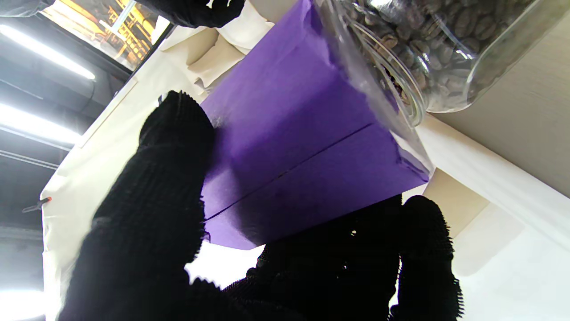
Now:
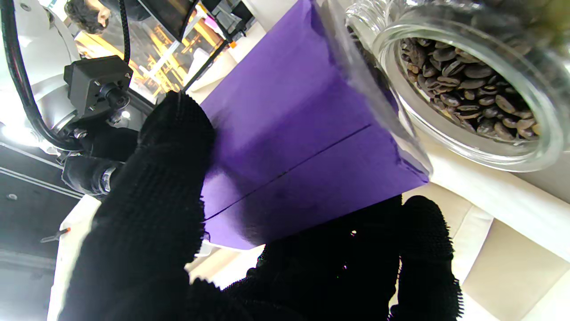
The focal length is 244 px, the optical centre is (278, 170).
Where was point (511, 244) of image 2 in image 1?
[447, 188]
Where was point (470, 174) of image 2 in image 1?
[421, 131]
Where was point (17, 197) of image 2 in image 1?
out of view
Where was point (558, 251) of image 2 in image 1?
[480, 192]
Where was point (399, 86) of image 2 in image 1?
hidden
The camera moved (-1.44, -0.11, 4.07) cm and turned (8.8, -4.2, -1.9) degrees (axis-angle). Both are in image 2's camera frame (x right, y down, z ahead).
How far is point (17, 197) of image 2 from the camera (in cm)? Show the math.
Same point in image 1: out of view, so can't triangulate
Estimated depth ≈ 176.4 cm
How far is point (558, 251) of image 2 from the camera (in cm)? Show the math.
Same point in image 1: (480, 192)
Lens distortion: too large to triangulate
Estimated depth ≈ 29.2 cm
